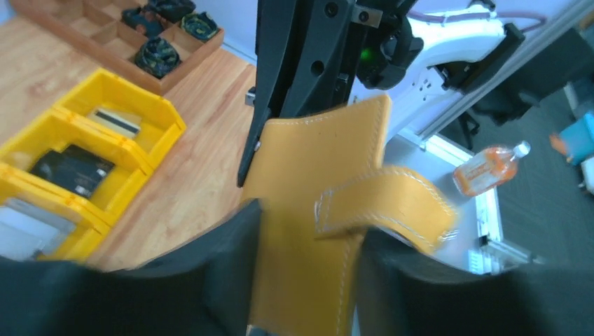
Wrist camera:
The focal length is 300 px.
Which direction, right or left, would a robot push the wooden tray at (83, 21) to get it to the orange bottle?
right
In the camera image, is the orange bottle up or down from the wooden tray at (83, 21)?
down
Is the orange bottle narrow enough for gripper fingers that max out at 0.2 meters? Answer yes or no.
yes
